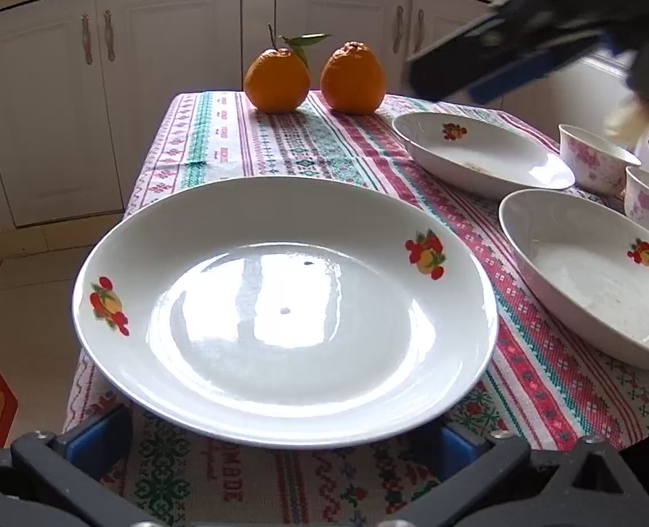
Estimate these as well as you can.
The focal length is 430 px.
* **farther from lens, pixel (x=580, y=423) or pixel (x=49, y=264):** Pixel (x=49, y=264).
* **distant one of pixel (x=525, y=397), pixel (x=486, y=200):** Pixel (x=486, y=200).
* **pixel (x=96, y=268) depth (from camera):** 17 cm.
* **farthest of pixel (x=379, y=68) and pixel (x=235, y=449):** Pixel (x=379, y=68).
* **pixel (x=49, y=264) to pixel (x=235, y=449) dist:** 127 cm.
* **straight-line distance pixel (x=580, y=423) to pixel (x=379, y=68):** 45 cm.
